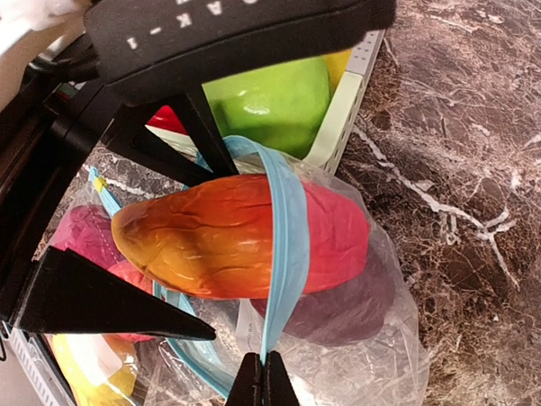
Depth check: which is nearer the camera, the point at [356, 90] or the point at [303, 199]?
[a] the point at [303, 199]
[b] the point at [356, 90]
[a] the point at [303, 199]
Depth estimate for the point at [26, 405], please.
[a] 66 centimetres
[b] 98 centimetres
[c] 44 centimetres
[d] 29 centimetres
[d] 29 centimetres
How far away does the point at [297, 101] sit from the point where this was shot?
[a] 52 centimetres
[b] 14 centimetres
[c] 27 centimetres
[b] 14 centimetres
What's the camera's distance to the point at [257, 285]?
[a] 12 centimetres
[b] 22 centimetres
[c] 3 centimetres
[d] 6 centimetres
[a] 12 centimetres
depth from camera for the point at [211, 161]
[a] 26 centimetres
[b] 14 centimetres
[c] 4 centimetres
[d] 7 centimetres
[b] 14 centimetres
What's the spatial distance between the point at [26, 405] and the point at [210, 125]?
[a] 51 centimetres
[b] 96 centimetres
[a] 51 centimetres
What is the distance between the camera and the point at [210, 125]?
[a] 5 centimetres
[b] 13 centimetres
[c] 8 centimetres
[b] 13 centimetres
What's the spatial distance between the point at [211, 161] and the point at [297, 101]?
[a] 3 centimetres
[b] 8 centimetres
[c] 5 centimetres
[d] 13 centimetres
[c] 5 centimetres
